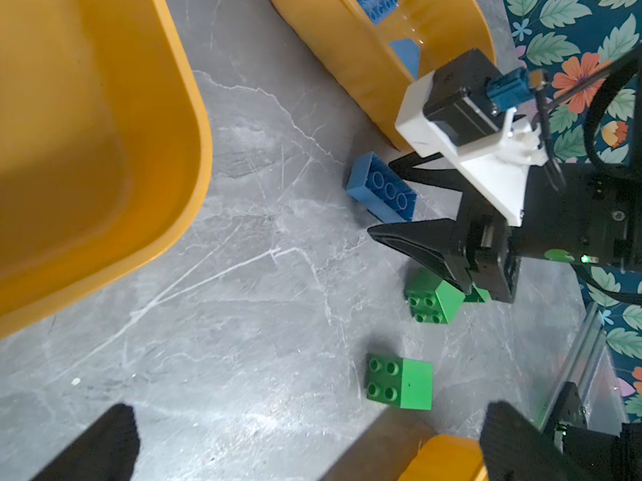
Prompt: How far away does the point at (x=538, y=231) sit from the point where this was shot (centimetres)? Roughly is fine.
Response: 23 centimetres.

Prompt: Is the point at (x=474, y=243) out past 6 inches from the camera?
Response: Yes.

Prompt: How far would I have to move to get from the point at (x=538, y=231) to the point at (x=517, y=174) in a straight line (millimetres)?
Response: 35 millimetres.

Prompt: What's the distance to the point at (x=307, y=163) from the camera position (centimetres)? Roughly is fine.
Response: 29 centimetres.

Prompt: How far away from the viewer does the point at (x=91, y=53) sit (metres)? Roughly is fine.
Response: 0.18 metres.

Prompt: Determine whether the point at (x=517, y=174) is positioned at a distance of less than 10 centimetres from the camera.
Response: No.

